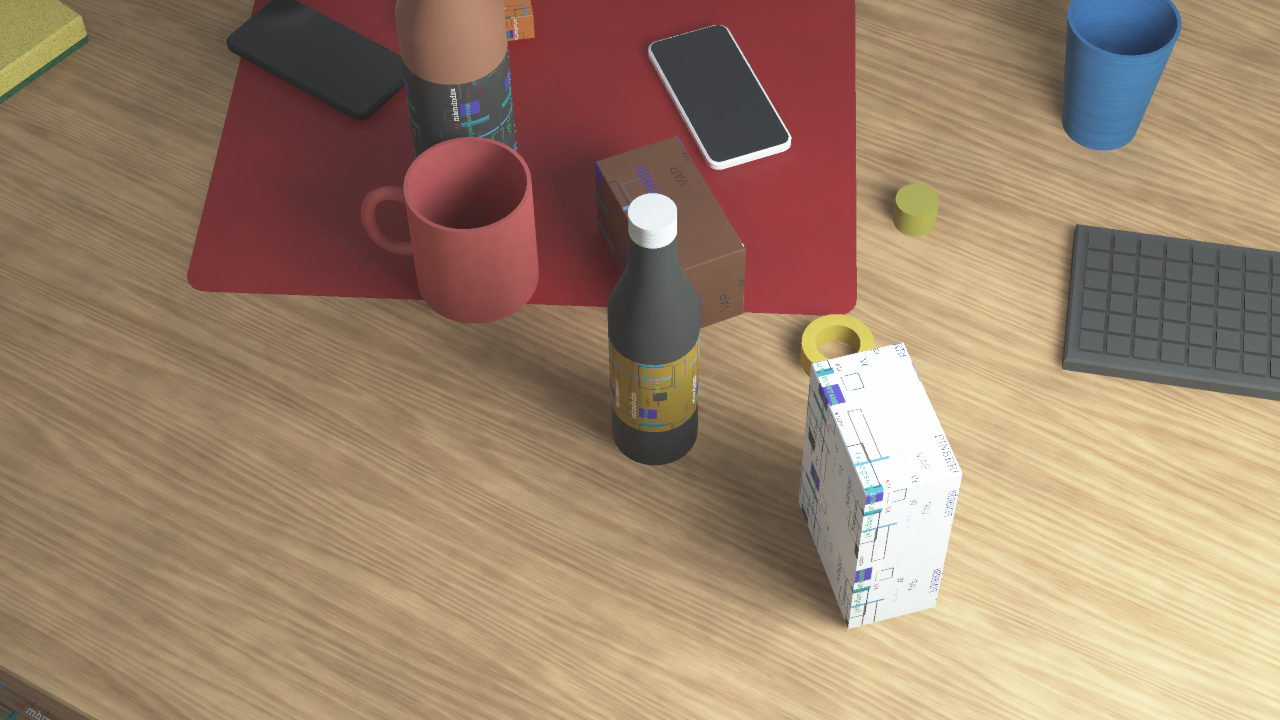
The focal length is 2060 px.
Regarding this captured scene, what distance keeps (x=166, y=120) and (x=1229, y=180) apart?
0.83 m

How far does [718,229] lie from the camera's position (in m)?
1.45

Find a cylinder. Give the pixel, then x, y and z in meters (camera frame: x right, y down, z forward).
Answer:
(915, 210), at (0.205, -0.111, 1.528)

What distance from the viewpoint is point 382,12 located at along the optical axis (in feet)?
5.56

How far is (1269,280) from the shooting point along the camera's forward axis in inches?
58.90

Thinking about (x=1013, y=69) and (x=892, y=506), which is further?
(x=1013, y=69)

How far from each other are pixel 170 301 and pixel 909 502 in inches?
23.34

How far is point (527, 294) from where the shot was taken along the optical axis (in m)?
1.50

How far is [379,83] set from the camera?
1.64 meters

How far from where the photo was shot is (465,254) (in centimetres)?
143.6

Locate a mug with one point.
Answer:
[466, 199]

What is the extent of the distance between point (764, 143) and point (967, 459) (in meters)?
0.32

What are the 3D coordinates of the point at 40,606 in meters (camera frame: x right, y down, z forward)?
(-0.396, 0.163, 1.360)

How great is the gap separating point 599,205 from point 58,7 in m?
0.49

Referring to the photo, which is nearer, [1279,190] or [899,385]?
[899,385]

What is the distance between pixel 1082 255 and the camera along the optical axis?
1.51 meters

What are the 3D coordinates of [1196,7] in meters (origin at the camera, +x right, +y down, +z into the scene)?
(0.456, -0.289, 1.688)

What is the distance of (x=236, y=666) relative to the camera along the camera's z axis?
1.33 m
